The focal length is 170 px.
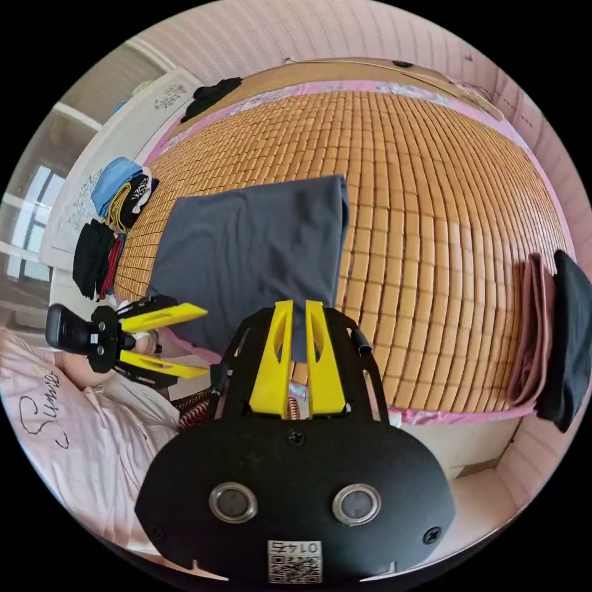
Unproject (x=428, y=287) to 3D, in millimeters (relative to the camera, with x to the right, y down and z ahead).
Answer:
(154, -18, 170)

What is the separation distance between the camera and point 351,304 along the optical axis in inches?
7.77

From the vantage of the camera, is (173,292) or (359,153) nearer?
(359,153)

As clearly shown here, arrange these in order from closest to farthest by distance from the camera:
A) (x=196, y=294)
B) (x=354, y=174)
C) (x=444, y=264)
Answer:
(x=444, y=264) < (x=354, y=174) < (x=196, y=294)

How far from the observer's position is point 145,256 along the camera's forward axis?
360 millimetres

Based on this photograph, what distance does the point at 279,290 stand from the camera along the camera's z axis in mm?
216

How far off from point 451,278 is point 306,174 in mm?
263

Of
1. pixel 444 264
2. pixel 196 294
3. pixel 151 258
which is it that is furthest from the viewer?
pixel 151 258

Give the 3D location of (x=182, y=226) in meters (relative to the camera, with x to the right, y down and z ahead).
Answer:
(-0.239, -0.158, 0.293)

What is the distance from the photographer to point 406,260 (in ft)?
0.596

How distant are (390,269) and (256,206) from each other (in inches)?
8.67

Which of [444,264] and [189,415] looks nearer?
[444,264]

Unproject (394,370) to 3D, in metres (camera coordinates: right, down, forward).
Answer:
(0.112, 0.078, 0.174)

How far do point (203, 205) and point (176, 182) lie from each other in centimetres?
25.3

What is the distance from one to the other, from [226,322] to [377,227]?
0.246 metres

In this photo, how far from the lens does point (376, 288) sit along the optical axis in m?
0.190

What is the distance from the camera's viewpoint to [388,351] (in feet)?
0.586

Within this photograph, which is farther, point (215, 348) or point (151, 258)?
point (151, 258)

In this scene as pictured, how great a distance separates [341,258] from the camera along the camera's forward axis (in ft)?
0.675

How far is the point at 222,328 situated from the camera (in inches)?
9.47

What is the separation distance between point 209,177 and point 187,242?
18.7 centimetres

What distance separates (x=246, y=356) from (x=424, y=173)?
1.098 ft

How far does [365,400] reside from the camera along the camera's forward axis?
2.29 inches
